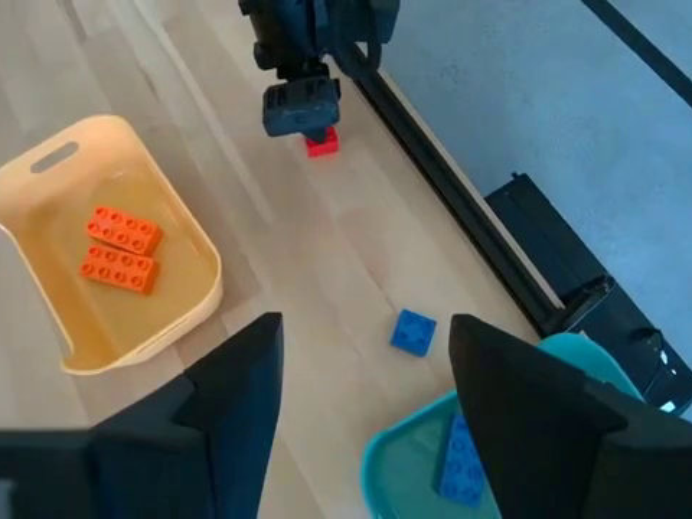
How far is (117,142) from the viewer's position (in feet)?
1.382

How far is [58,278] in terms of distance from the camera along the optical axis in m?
0.407

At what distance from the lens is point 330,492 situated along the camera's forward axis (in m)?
0.388

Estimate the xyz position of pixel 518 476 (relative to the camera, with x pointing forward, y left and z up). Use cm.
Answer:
(7.7, -2.8, -3.5)

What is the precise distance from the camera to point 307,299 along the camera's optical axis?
0.435m

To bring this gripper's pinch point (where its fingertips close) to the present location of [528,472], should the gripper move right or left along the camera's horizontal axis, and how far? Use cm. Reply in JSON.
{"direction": "right", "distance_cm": 2.5}

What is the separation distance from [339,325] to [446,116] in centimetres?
120.0

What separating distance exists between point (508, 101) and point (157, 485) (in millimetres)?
1634

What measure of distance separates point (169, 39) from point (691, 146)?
1601mm

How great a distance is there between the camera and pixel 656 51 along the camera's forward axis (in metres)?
1.586

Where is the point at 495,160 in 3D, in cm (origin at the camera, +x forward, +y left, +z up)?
(143.3, -44.9, 30.1)

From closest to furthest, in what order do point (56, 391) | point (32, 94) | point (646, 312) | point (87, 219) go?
point (56, 391) < point (87, 219) < point (32, 94) < point (646, 312)

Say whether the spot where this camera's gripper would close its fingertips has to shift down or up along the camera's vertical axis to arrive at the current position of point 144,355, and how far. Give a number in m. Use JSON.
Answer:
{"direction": "down", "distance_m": 0.062}

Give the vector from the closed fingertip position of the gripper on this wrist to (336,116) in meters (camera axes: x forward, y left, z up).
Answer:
(0.233, 0.011, 0.124)

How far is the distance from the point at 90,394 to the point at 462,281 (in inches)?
14.05

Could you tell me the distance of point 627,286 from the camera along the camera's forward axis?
135.0cm

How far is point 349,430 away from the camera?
1.323 feet

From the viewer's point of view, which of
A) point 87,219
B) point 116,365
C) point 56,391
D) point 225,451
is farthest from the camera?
point 87,219

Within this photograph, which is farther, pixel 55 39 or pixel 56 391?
pixel 55 39

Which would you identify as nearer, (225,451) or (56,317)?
(225,451)

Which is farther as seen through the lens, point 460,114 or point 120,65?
point 460,114

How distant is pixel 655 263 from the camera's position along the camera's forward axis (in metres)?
1.373

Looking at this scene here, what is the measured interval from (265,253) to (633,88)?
1.581 m

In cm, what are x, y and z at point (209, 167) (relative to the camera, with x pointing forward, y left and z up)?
(47.1, 14.2, 9.5)

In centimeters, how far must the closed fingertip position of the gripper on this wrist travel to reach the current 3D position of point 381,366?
32.1

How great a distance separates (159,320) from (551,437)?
1.334 feet

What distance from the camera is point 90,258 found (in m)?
0.419
